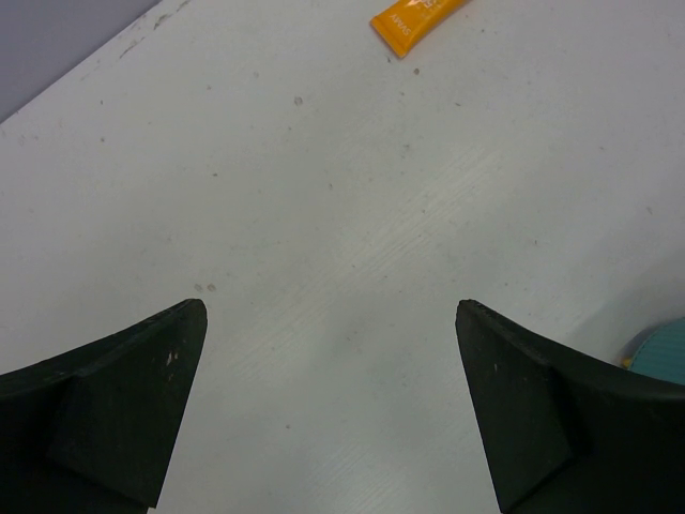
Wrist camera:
**Question:** How far do I shift left or right to line up with the orange-and-white packet?
1) right 5.6 cm 2) left 5.6 cm
**Answer:** 1) right 5.6 cm

**Question:** From this vantage point, how far off is the orange-and-white packet?
1) 50.9 cm 2) 36.2 cm 3) 71.6 cm 4) 100.8 cm
**Answer:** 2) 36.2 cm

